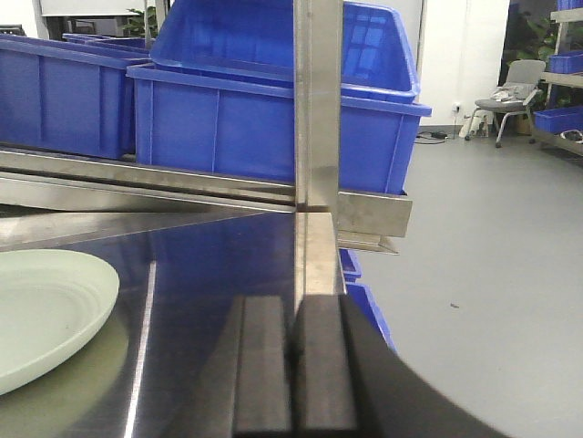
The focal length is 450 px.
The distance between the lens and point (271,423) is 2.9 inches.
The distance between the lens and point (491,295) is 71.8 inches.
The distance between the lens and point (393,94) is 27.5 inches.
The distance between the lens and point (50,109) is 29.7 inches.
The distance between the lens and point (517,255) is 83.7 inches.
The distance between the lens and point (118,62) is 28.7 inches.
